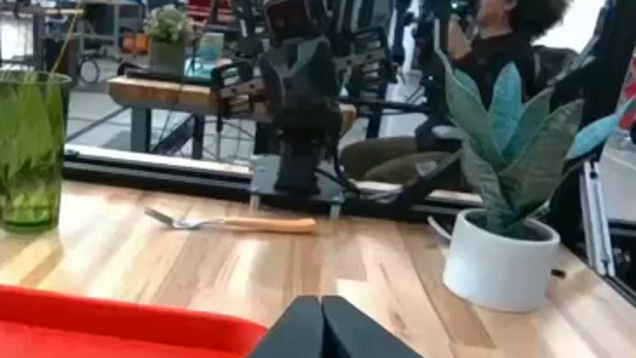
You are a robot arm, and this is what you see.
camera depth of the point at [574, 285]: 67cm
the point at [30, 202] compared to the point at [164, 211], nearer: the point at [30, 202]
sensor-to-point at [404, 322] distance: 52cm
measured depth of the point at [171, 205]: 72cm
the point at [438, 152]-the point at [549, 334] closer to camera: the point at [549, 334]
the point at [164, 211]–the point at [171, 205] distance: 2cm
